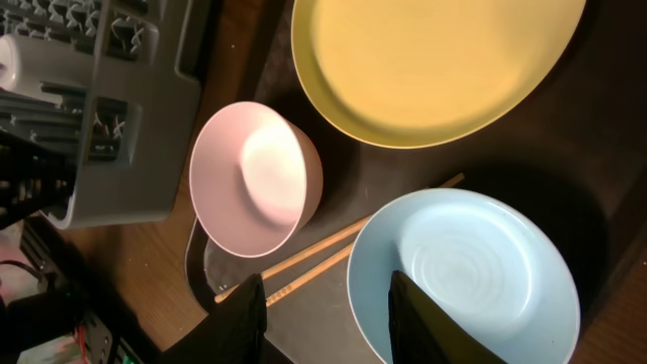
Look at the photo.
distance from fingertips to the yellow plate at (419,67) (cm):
18.9
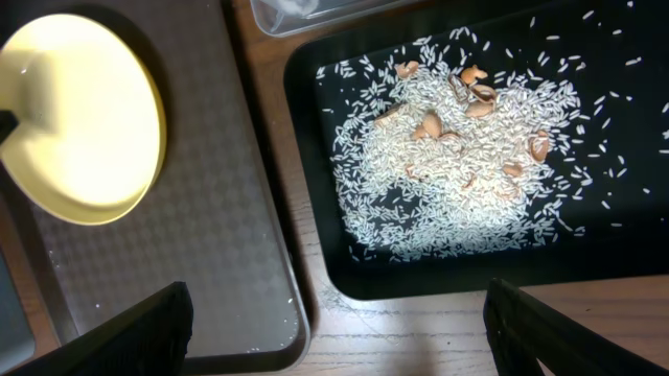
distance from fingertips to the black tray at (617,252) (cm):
23.8
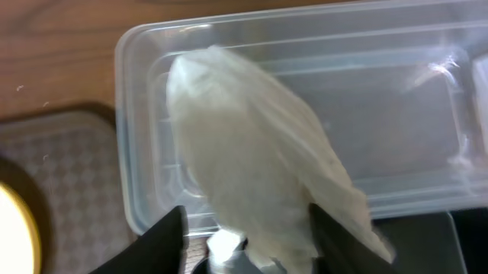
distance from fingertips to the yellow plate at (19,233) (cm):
25.4
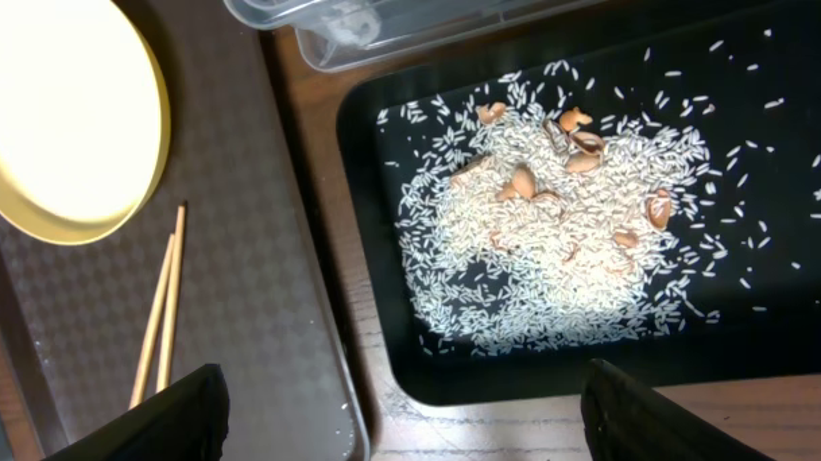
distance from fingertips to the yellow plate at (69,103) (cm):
35.9
